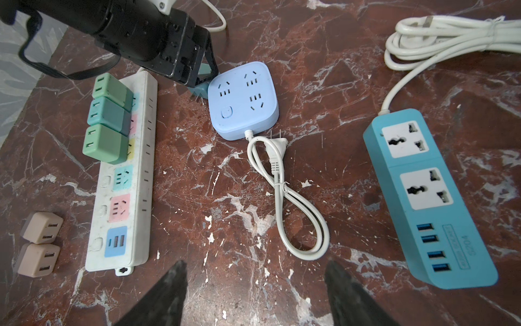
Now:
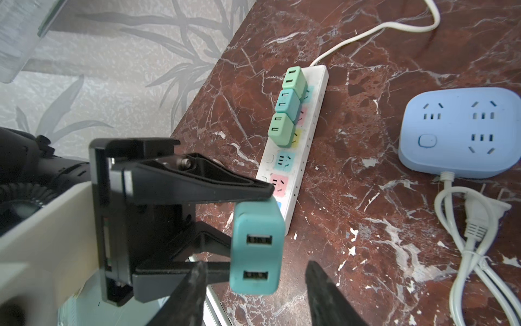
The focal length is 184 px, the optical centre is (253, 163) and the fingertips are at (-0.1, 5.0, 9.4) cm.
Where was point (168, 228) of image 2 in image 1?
out of view
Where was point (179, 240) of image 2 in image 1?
out of view
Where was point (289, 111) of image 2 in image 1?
[107, 121]
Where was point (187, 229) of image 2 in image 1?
out of view
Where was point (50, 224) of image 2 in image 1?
out of view
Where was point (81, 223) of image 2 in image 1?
out of view
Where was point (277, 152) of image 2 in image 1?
[114, 171]
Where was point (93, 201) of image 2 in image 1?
out of view
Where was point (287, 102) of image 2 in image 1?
[99, 112]
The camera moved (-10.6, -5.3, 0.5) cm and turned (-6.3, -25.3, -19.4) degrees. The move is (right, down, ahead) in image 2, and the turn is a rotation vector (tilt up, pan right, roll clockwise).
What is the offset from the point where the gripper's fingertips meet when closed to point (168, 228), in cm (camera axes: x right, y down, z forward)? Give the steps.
In image 1: out of view, so can't triangulate
Estimated depth ≈ 14.4 cm
Right of the camera ≈ -6.6 cm
Down from the camera ≈ 4.7 cm
Offset = (right, down, depth) − fingertips = (-6.6, 4.7, 14.4) − (-0.1, 5.0, 9.4) = (-6.5, -0.3, 5.0) cm
Would closing now pinch that exact spot? no
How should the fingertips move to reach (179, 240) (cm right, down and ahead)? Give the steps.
In image 1: out of view, so can't triangulate
Estimated depth ≈ 14.5 cm
Right of the camera ≈ -5.9 cm
Down from the camera ≈ 5.6 cm
Offset = (right, down, depth) − fingertips = (-5.9, 5.6, 14.5) − (-0.1, 5.0, 9.4) = (-5.8, 0.6, 5.1) cm
Would closing now pinch that exact spot? no
